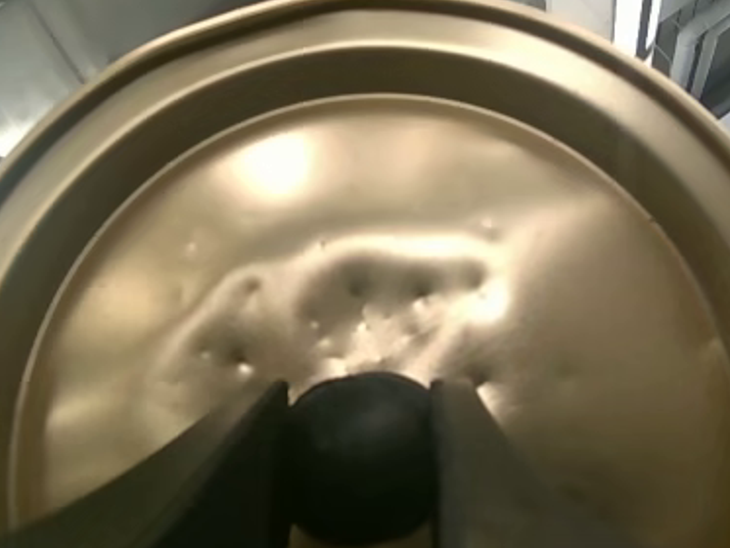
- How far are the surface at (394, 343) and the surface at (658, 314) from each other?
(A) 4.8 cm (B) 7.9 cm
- A
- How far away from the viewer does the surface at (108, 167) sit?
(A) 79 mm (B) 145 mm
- B
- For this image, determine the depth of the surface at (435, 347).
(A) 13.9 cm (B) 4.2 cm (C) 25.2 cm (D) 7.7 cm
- A
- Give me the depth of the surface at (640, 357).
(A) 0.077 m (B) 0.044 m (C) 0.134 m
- C
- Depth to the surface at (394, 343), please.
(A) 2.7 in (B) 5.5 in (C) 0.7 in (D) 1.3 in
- B
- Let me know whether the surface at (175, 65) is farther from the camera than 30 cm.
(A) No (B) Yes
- A
